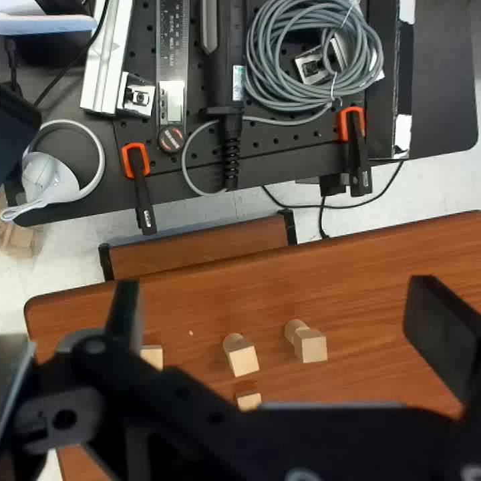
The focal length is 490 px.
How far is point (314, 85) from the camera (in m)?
0.577
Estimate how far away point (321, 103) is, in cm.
57.9
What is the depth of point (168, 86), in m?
0.565
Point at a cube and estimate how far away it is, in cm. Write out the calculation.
Pixel: (313, 348)
Edges: (309, 328), (311, 362)
Span in pixels = √((311 − 309)² + (362 − 328)²) = 34 px
True span ≈ 3.9 cm
Depth = focal length × true span / span in pixels = 490 × 3.9 / 34 = 56.2 cm
